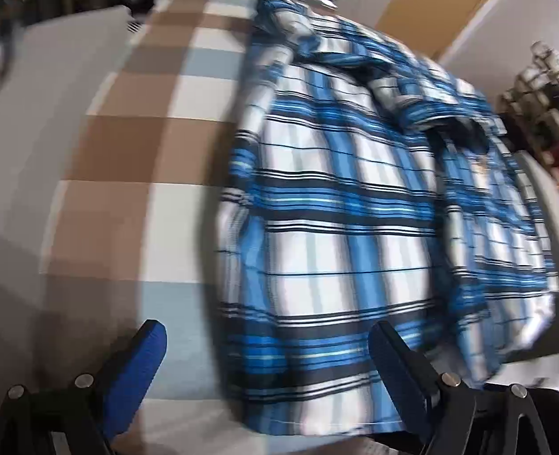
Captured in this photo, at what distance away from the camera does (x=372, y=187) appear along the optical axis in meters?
0.219

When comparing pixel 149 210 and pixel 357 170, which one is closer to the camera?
pixel 149 210

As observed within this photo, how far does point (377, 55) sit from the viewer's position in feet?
1.013

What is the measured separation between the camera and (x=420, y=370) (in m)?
0.074

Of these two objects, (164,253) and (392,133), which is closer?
(164,253)

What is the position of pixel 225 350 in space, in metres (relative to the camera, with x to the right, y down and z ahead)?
(-0.029, 0.065, 0.135)

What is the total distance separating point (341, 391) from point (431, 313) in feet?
0.322

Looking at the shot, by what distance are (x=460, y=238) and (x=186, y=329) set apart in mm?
221

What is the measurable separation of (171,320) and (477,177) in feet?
1.267

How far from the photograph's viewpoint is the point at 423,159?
26.3cm

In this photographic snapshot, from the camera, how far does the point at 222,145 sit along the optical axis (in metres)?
0.194

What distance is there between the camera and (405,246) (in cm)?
20.2

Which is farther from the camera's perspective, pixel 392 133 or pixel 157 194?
pixel 392 133

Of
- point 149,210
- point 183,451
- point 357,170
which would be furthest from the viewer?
point 357,170

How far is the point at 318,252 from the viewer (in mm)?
177

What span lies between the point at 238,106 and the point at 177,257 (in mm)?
143

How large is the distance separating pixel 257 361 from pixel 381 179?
179 millimetres

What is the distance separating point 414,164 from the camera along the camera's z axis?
0.255 meters

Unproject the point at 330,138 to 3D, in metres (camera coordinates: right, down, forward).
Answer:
(0.045, -0.078, 0.229)

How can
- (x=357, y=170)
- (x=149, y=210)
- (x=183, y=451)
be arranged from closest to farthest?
(x=183, y=451) → (x=149, y=210) → (x=357, y=170)

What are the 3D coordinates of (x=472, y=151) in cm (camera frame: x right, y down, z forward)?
(28.4, -11.8, 32.0)

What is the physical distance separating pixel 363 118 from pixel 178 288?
0.770ft

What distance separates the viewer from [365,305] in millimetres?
169
